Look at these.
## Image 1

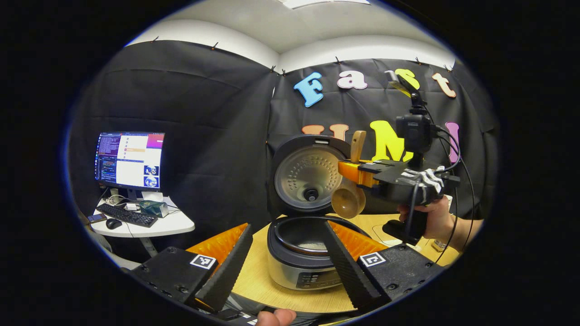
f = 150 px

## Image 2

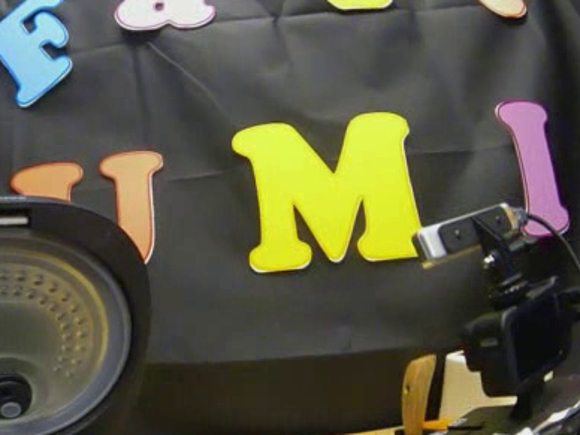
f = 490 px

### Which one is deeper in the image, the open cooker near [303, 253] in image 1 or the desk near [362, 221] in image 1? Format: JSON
{"value": "desk"}

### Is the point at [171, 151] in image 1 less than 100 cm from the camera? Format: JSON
{"value": true}

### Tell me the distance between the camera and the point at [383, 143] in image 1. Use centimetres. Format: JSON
{"value_cm": 69.0}

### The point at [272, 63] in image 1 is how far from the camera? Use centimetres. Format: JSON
{"value_cm": 138.9}

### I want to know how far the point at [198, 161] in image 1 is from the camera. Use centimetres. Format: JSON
{"value_cm": 67.7}

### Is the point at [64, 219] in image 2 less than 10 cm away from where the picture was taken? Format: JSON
{"value": false}

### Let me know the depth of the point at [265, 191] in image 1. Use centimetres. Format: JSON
{"value_cm": 100.6}

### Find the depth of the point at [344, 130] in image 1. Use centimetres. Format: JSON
{"value_cm": 82.1}

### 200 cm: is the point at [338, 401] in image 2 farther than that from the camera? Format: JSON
{"value": false}

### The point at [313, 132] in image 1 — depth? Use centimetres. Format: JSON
{"value_cm": 91.1}

